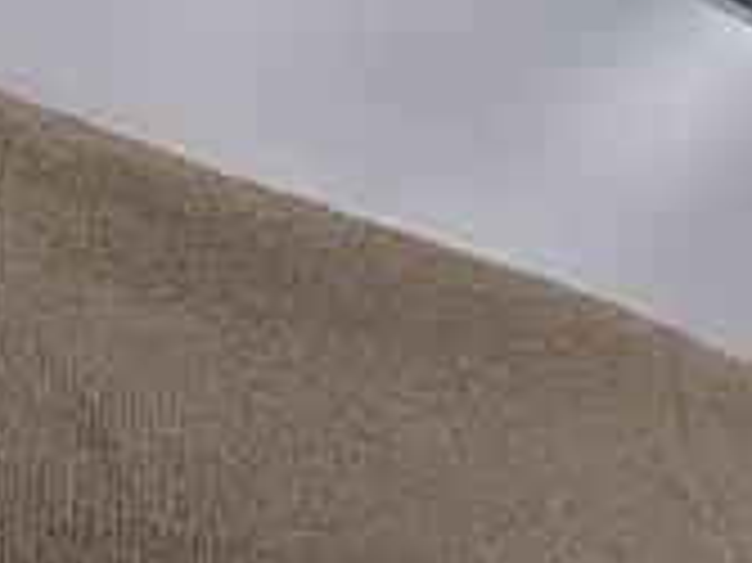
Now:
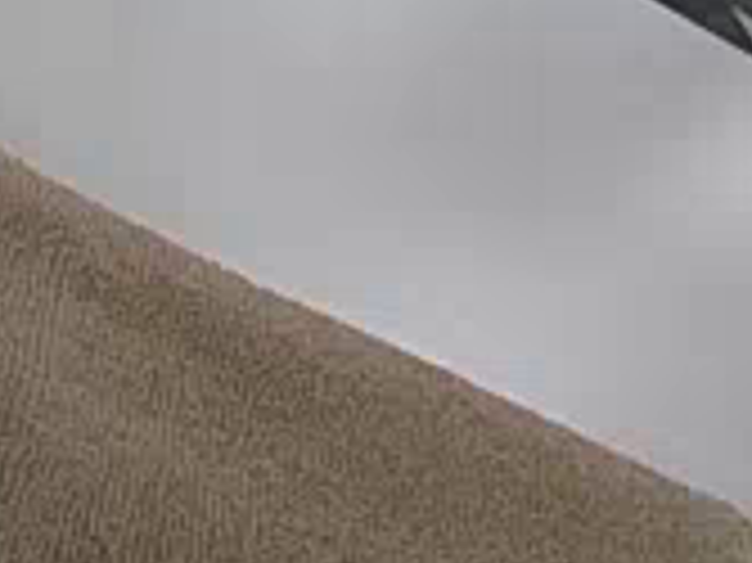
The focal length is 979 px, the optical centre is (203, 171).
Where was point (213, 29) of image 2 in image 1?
out of view
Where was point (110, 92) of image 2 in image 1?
[21, 30]
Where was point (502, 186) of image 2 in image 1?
[416, 105]
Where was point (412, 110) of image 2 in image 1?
[324, 36]
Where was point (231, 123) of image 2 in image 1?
[146, 55]
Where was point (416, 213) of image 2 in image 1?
[334, 134]
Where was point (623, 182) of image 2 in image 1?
[533, 96]
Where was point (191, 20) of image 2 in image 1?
out of view
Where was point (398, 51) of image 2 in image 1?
out of view
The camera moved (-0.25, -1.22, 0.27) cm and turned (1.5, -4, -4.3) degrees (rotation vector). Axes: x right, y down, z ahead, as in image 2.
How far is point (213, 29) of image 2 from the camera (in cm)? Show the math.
In image 1: out of view, so can't triangulate
Depth by eye ≈ 29.6 cm
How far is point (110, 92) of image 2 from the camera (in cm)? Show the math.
In image 1: (21, 30)
Lens distortion: small
Without the rotation = (21, 30) rotated by (-1.5, 4, 4.3) degrees = (101, 47)
Parallax in y = 47 - 92 = -45 px
Pixels from centre = 47 - 171 = -124 px
Depth = (focal length · move down - pixels from centre · move ahead) / parallax = (979 · (-1.22) - (-124) · 0.27) / (-45) = (-1194.38 - (-33.48)) / (-45) = -1160.9 / (-45) = 25.8 cm
